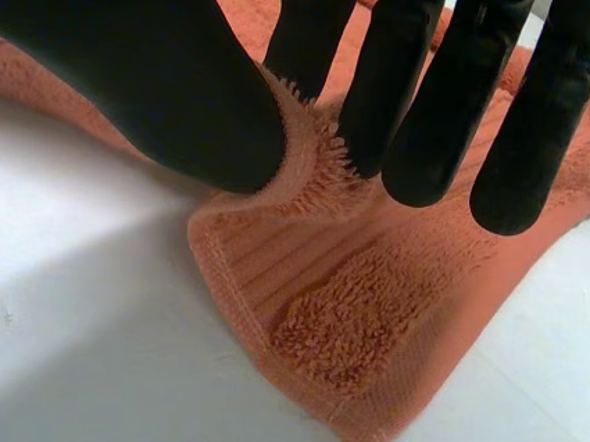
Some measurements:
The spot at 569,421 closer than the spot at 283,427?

no

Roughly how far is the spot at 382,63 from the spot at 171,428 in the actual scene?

about 9.7 centimeters

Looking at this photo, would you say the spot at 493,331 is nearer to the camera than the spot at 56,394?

no

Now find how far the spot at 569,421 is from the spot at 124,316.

about 13.4 centimeters

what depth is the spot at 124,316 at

about 13.0 centimeters

